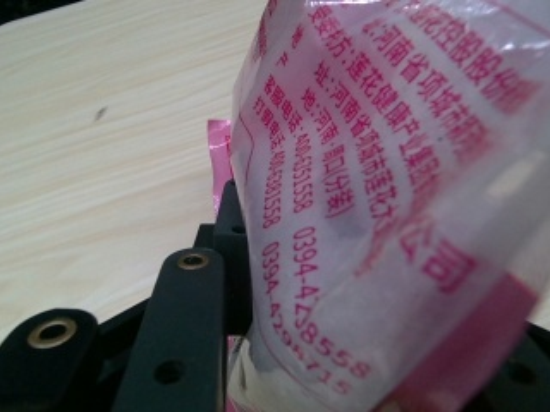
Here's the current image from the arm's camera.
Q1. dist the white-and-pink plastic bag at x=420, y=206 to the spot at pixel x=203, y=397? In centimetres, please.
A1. around 4.1 centimetres

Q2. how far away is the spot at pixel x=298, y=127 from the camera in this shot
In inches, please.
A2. around 3.3 inches

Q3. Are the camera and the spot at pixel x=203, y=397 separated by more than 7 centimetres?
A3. no

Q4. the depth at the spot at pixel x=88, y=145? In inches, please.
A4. around 10.2 inches

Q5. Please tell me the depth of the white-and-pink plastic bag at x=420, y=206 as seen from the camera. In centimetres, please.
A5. around 5.7 centimetres

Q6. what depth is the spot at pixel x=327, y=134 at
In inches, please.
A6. around 3.0 inches

